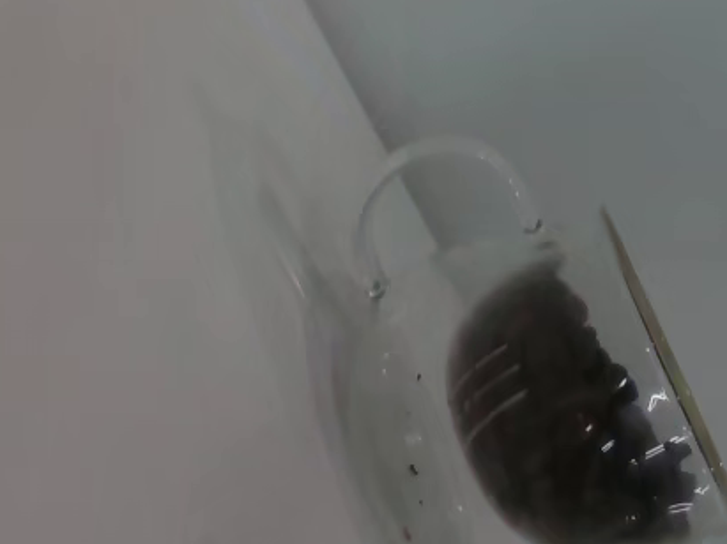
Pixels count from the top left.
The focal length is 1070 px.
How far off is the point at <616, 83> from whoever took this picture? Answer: Depth: 47.0 centimetres.
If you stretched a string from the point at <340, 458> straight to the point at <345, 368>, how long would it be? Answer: ~3.6 centimetres
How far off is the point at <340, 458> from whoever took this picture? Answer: I'd estimate 25.4 centimetres.
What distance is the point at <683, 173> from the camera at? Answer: 49.1 centimetres, roughly.
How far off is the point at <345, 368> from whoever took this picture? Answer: Maybe 28.5 centimetres.
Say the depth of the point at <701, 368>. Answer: 54.2 centimetres or so.
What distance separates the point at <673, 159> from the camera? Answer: It's roughly 48.8 centimetres from the lens.
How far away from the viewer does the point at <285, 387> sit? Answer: 23.8 centimetres.
